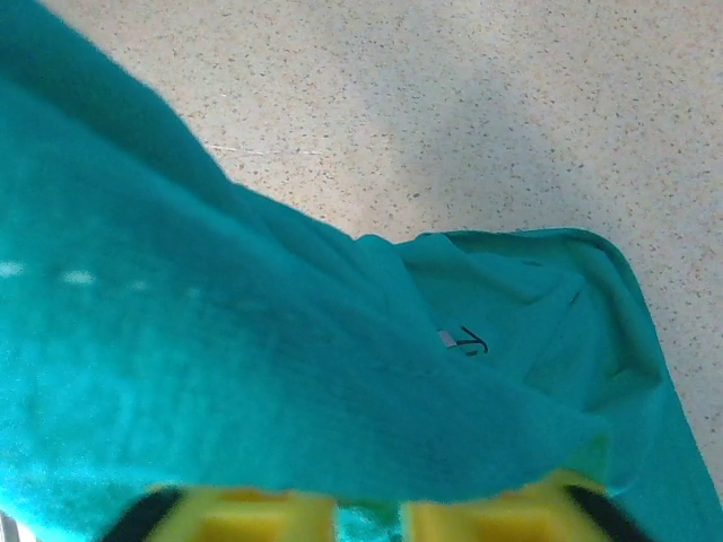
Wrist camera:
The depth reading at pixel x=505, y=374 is 26.2 cm.
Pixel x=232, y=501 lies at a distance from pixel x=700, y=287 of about 38.3 cm.
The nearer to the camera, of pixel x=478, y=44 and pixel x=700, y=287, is pixel x=700, y=287.
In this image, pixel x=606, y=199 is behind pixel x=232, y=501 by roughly 29.4 cm.
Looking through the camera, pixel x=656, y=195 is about 35.6 cm away.
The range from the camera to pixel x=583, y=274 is 32.1 cm.
